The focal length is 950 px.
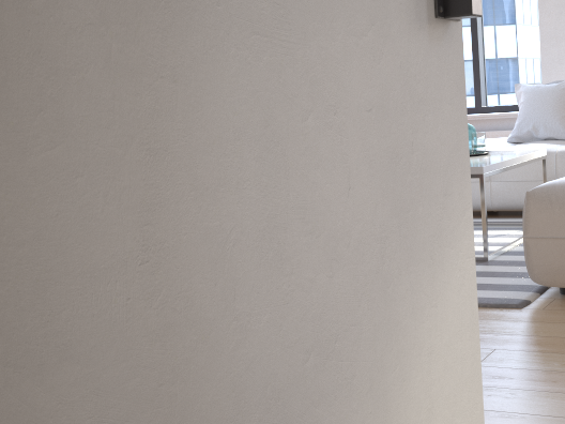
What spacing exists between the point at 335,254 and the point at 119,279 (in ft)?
1.44

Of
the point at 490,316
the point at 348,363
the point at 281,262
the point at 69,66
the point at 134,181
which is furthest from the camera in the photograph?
the point at 490,316

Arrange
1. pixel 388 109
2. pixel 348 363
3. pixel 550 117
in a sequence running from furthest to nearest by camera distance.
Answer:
pixel 550 117 > pixel 388 109 > pixel 348 363

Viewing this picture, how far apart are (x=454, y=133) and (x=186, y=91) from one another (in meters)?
0.80

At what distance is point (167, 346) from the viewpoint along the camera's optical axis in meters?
0.97

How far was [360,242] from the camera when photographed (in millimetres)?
1351

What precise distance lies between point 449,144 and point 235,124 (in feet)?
2.23

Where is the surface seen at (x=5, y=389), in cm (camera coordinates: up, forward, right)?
(-14, 79, -22)

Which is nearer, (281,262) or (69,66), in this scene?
(69,66)

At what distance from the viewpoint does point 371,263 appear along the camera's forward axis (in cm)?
138

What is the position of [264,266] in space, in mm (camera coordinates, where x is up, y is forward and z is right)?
(-64, 1131, -20)

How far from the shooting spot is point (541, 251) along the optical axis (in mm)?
3444

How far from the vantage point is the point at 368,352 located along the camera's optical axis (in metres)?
1.37

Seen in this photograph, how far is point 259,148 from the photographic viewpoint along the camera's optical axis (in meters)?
1.12

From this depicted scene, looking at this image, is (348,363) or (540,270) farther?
(540,270)

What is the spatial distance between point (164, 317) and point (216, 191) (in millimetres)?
158

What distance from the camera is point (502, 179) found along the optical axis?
5.69 meters

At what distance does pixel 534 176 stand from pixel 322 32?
4.57 metres

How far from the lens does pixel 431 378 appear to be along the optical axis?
5.18 feet

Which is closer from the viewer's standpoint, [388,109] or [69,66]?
[69,66]

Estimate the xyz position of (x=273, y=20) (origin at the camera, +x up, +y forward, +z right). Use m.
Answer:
(0.23, 1.15, -0.01)

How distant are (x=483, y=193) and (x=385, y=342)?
9.64ft

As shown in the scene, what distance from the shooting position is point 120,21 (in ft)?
2.98
